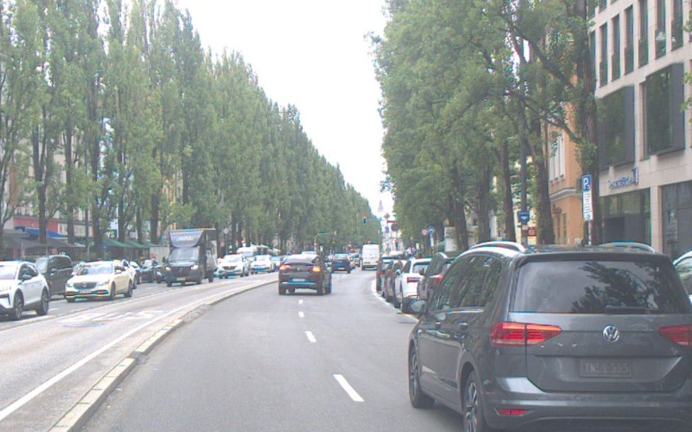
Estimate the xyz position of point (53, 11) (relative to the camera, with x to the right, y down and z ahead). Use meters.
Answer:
(-18.33, -12.29, 71.33)

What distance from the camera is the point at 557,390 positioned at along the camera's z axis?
331 inches

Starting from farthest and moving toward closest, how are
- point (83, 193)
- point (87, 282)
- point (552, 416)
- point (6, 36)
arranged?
point (83, 193) > point (6, 36) > point (87, 282) > point (552, 416)

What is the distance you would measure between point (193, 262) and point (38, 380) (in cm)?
5211

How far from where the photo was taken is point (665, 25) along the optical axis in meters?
47.4

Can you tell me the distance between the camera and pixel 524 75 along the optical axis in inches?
1386

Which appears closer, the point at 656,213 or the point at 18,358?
the point at 18,358

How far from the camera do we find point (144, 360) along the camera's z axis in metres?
16.4

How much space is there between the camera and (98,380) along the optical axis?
43.4 feet

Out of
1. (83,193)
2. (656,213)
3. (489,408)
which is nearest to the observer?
(489,408)

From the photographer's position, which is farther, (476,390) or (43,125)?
(43,125)

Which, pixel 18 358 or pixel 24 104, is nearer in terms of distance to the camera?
pixel 18 358

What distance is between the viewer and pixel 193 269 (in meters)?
65.3

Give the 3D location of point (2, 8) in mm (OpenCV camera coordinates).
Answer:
(-19281, -11151, 63513)

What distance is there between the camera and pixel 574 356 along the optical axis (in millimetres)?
8416

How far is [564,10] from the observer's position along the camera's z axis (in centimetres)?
3426

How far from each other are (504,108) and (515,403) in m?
34.9

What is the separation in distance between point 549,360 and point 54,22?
67103mm

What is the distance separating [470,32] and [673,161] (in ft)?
54.2

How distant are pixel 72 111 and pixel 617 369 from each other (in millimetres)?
65673

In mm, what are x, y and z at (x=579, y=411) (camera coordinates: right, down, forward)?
(1638, 1317, 8294)

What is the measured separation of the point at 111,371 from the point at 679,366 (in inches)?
307

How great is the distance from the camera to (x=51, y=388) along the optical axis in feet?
40.6
